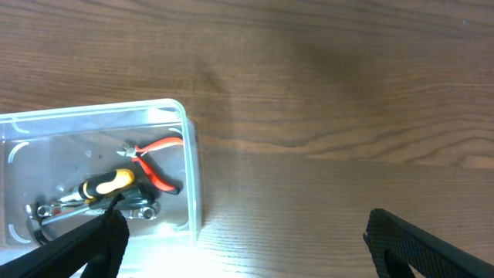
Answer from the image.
**How far to the side of the end effector does the container located at x=62, y=143 lie in cm?**
Left by 27.5 cm

**How much farther forward along the gripper's pointing direction is the pliers located at x=136, y=151 than the fingertips in cm?**
25.1 cm

**Q: lateral offset of the screwdriver located at x=117, y=178 from the end effector's fingertips. Give it in cm.**
Left by 16.8 cm

**How far to go forward till I'm level with the container located at x=62, y=143 in cm?**
26.3 cm

**To center the gripper on the pliers located at x=136, y=151, go left or right?**
Left

**How far from the camera would you say the screwdriver located at x=117, y=178 is in cm?**
32.7 cm

